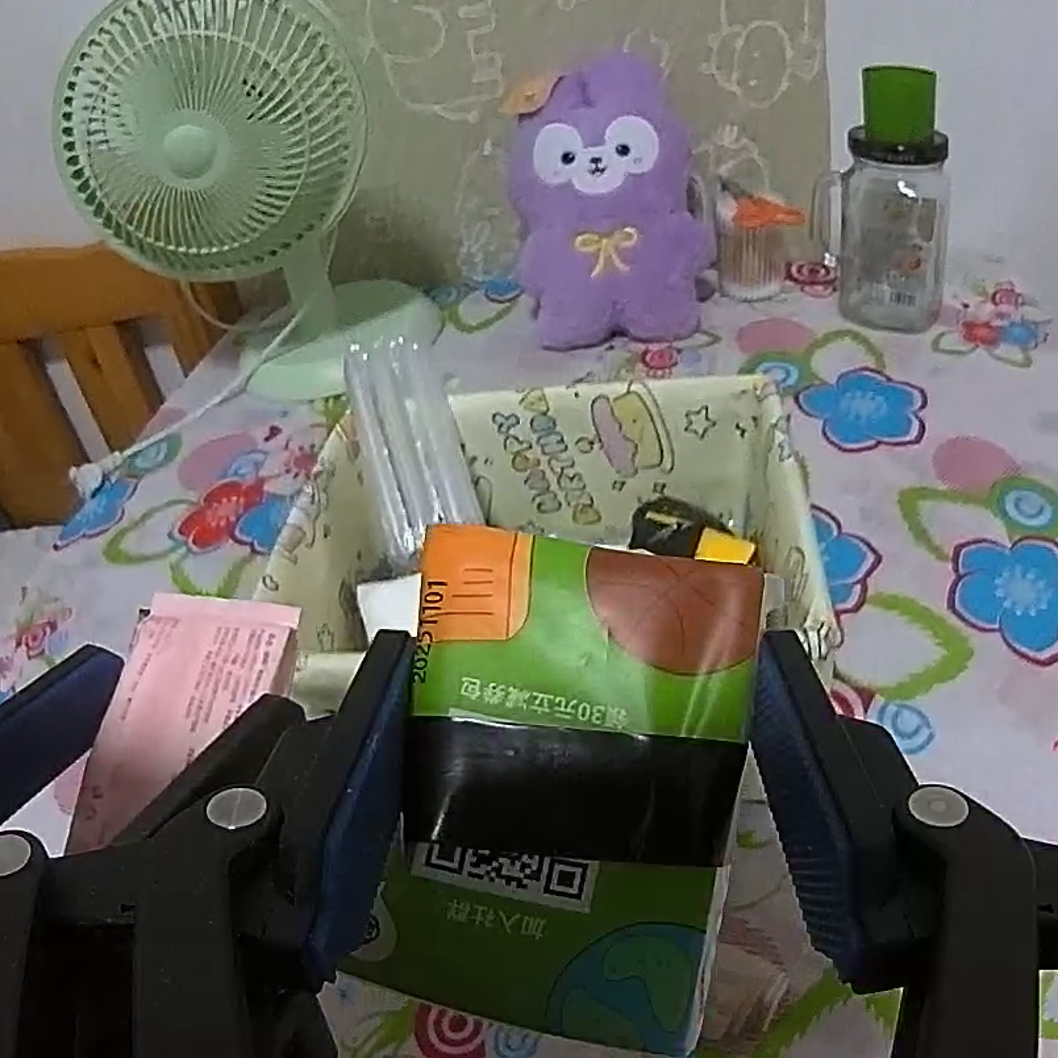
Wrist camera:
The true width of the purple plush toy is 12 cm.
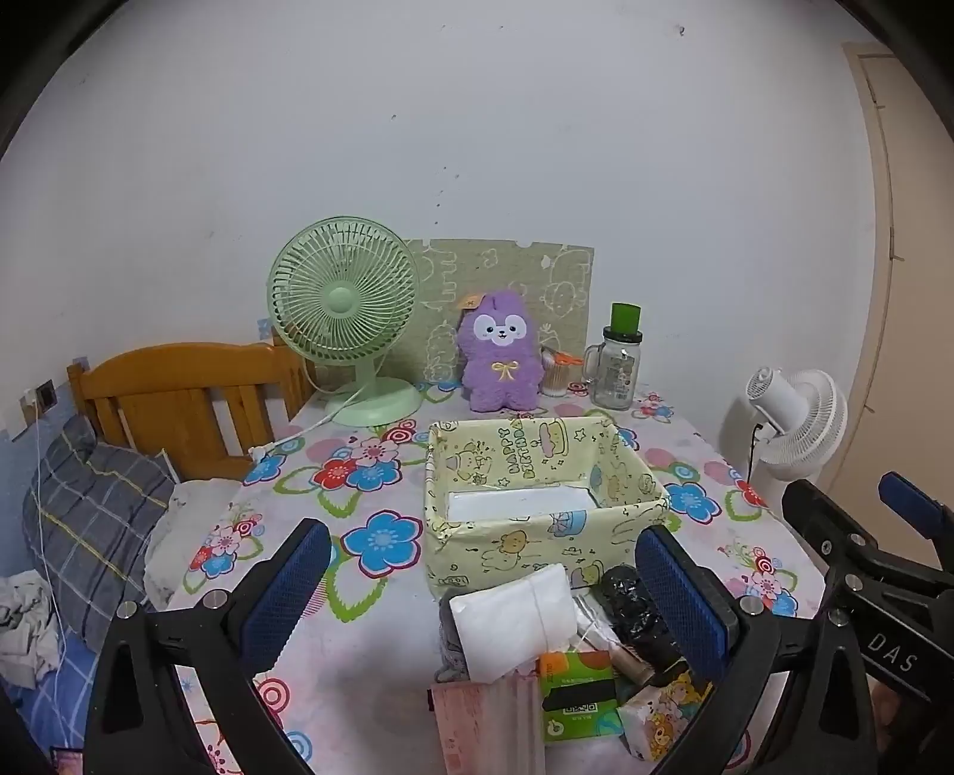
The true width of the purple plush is 13 cm.
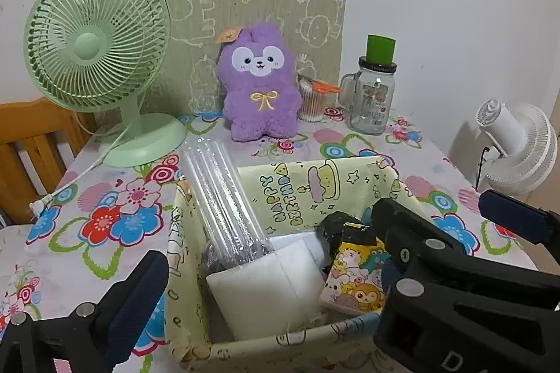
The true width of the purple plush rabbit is 12 cm.
